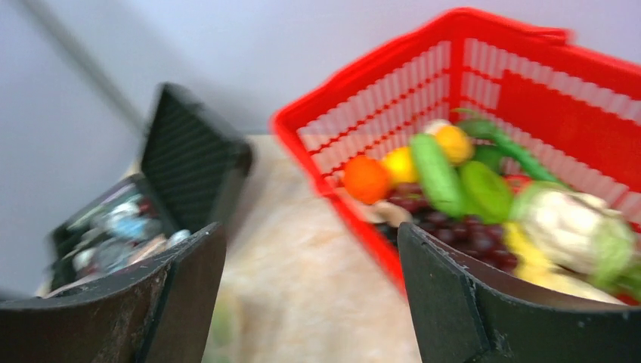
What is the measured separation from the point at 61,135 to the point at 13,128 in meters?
0.088

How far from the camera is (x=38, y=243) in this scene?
699 millimetres

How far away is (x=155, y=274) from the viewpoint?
0.280 ft

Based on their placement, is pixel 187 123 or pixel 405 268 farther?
pixel 187 123

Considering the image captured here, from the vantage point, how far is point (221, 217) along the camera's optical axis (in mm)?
517

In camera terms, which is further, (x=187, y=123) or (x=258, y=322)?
(x=187, y=123)

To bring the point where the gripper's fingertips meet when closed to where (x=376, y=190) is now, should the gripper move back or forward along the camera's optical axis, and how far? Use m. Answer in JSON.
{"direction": "forward", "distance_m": 0.298}

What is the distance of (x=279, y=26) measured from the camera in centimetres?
58.3

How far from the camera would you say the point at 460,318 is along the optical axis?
0.279ft

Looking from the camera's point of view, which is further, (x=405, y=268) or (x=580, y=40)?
(x=580, y=40)

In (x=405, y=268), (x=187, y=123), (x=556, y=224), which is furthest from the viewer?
(x=187, y=123)

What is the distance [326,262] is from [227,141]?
248mm

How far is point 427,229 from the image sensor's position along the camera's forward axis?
43.1cm

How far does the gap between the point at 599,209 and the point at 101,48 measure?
37.55 inches

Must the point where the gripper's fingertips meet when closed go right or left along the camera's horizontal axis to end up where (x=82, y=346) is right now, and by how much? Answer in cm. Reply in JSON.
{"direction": "left", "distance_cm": 3.9}

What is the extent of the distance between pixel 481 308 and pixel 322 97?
367 mm

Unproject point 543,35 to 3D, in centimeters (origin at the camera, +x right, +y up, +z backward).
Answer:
(25.1, 16.7, -36.4)

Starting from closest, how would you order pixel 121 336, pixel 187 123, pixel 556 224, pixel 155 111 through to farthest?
pixel 121 336, pixel 556 224, pixel 187 123, pixel 155 111

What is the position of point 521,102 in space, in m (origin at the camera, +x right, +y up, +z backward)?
(0.267, 0.108, -0.431)

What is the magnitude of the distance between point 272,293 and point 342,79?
342 millimetres

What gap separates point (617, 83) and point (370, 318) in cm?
39.3

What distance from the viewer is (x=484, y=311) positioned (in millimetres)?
73

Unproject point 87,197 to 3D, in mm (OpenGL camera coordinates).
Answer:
(-574, -34, -795)

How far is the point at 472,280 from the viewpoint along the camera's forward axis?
82 millimetres

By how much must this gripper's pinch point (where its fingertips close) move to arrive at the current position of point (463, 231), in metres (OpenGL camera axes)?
(0.175, -0.036, -0.239)

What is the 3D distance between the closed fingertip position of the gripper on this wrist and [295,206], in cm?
47.3

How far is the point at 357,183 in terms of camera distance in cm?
44.9
